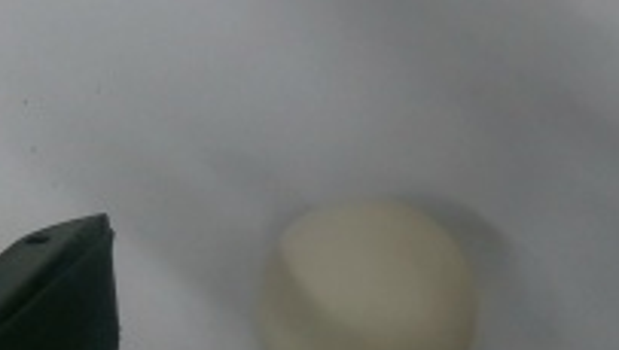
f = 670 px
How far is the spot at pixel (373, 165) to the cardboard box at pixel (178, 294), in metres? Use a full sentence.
This image doesn't seem to have a cardboard box in it.
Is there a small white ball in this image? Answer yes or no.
Yes
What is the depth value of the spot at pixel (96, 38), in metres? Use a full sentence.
The distance from the camera to the spot at pixel (96, 38) is 0.147 metres.
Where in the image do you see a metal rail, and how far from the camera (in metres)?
The camera can't see the metal rail from here.
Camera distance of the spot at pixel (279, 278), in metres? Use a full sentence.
In camera coordinates, the spot at pixel (279, 278) has a depth of 0.141 metres.
